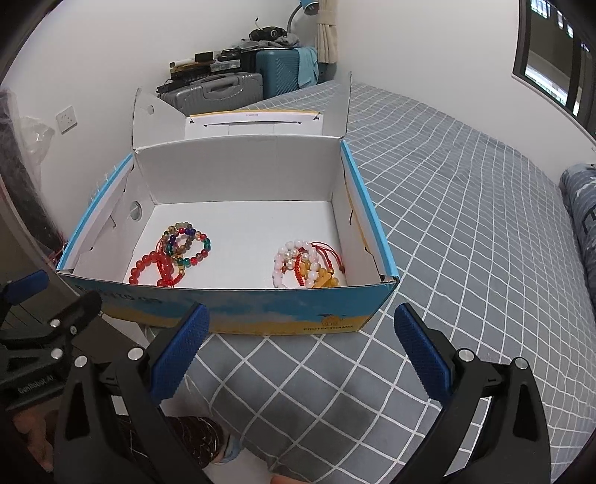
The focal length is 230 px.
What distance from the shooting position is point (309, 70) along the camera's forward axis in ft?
3.211

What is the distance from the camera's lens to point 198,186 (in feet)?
1.123

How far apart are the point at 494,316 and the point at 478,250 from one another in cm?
14.3

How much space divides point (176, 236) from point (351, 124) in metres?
0.669

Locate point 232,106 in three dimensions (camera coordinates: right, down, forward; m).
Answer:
(-0.306, -0.579, 0.818)

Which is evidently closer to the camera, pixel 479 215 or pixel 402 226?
pixel 402 226

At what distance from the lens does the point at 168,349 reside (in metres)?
0.067

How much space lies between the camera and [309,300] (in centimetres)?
16.5

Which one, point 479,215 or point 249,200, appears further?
point 479,215

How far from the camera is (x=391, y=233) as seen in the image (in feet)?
1.146

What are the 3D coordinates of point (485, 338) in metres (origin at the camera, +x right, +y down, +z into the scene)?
(0.253, 0.135, 0.224)

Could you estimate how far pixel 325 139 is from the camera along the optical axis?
29.8 centimetres

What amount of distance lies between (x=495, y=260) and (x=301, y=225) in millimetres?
380

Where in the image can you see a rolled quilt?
[581, 223]

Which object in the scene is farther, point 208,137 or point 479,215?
point 479,215

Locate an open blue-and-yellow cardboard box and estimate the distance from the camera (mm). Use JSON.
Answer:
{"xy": [261, 313], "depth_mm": 180}

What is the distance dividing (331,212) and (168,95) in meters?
0.801

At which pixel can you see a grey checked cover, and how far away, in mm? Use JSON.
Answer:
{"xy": [466, 223], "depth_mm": 398}

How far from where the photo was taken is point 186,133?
47.1 centimetres

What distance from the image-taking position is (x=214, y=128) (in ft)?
1.567
